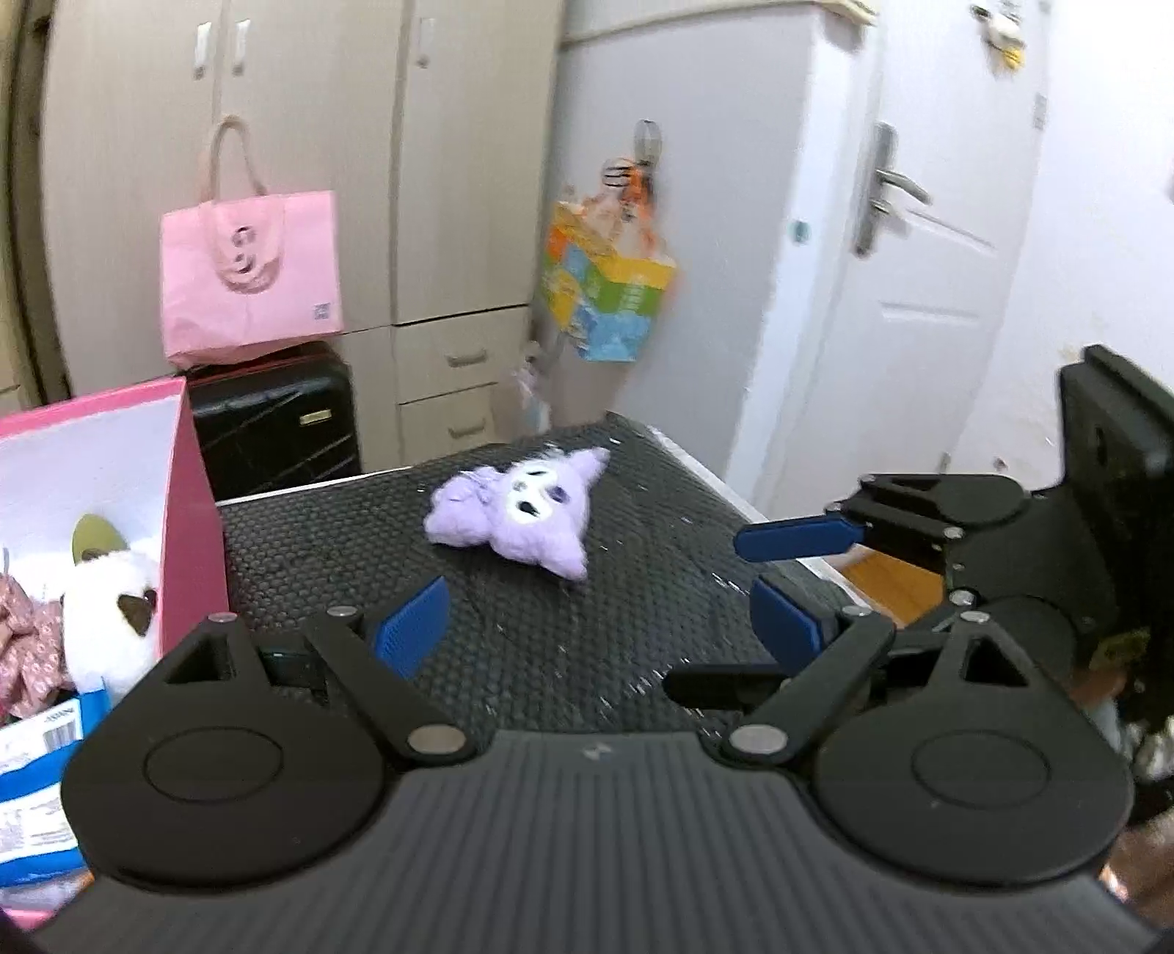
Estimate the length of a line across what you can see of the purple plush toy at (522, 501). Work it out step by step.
Actual size ~ 9.4 cm
Endpoints: (441, 486), (588, 514)
Apparent size = sqrt((588 - 441)**2 + (514 - 486)**2) = 150 px
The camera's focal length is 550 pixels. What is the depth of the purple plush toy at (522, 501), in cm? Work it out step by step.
Distance = focal length * actual size / apparent size = 550 * 9.4 / 150 = 34.5 cm
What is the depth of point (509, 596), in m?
0.304
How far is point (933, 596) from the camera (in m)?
1.278
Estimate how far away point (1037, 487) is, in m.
1.159
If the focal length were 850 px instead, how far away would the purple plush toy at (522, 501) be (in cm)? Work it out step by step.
Distance = focal length * actual size / apparent size = 850 * 9.4 / 150 = 53.3 cm
